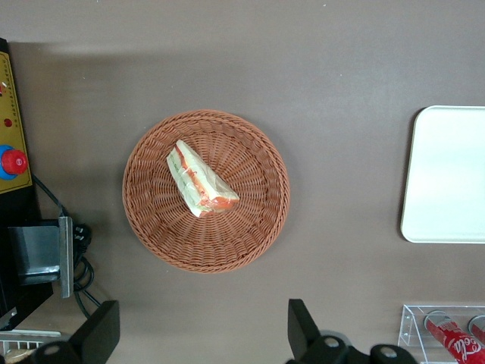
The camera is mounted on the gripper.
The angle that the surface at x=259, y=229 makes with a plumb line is 36°.
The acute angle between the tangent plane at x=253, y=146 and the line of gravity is 29°.
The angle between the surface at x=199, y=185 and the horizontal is 39°.
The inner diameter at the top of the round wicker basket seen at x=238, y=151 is 273 mm.
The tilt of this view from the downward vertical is 10°.
